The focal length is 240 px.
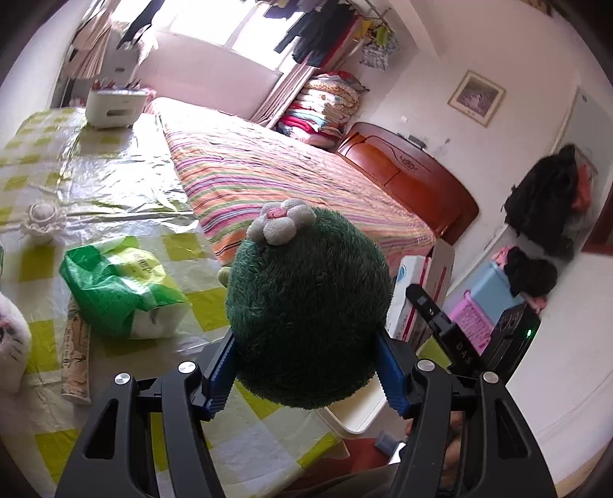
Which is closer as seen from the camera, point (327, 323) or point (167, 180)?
point (327, 323)

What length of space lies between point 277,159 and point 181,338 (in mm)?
883

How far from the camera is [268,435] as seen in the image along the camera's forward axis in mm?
174

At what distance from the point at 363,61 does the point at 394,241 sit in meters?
2.53

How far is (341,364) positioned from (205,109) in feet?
5.12

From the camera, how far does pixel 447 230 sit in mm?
1828

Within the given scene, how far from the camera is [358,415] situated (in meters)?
0.27

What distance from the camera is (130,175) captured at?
0.34m

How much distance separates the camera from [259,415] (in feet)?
0.61

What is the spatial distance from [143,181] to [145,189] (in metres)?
0.04

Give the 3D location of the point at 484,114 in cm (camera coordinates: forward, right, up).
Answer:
(148.2, 176.2, 143.8)

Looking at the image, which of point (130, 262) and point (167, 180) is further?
point (167, 180)

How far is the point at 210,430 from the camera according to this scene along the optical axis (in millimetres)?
152

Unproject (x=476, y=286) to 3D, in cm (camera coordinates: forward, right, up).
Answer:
(104.4, 93.1, -14.5)

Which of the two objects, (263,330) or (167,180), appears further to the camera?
(167,180)

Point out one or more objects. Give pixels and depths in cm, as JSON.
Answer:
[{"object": "green plush toy", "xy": [306, 306], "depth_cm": 9.8}]

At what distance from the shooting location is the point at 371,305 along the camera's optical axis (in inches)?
4.12

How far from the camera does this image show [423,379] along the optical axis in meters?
0.07
